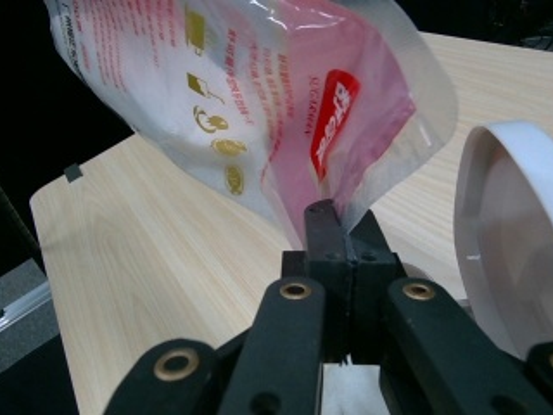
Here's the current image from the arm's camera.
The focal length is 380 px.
In camera coordinates, the pouch at (265, 95) has a depth of 126 millimetres.
The camera sees the surface at (139, 175) at a depth of 502 millimetres.
From the viewpoint, the surface at (256, 51) is farther than the surface at (410, 286) by approximately 42 millimetres.
